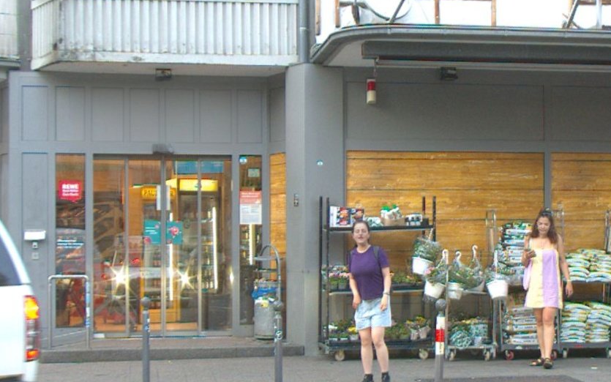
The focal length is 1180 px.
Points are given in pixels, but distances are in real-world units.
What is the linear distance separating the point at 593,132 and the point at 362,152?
121 inches

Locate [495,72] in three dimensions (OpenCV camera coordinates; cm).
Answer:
(243, -145, 1512)

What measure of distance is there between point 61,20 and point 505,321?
648cm

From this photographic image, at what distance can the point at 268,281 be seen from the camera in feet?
49.0

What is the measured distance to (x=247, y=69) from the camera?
1533 cm

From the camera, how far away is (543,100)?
49.8 feet

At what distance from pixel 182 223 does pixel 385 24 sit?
436 centimetres

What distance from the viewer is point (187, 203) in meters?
18.9

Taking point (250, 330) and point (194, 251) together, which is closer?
point (250, 330)

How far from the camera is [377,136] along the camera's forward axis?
14881 mm

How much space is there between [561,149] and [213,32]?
4685mm

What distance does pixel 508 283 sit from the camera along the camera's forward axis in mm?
13763

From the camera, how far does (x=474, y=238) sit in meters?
15.0

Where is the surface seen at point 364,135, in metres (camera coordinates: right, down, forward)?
(0.74, -0.67, 14.85)

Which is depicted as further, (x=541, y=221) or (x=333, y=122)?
(x=333, y=122)

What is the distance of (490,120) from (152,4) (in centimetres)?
447

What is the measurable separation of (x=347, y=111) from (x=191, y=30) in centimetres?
218

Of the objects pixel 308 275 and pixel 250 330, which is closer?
pixel 308 275

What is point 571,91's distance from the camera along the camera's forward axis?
15272 mm

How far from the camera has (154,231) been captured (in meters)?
15.7

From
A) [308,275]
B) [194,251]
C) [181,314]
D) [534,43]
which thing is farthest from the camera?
[194,251]

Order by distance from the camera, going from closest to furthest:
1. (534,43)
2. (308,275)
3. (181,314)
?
(534,43), (308,275), (181,314)

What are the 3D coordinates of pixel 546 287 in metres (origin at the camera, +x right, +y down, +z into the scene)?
(2.75, 1.06, 13.40)
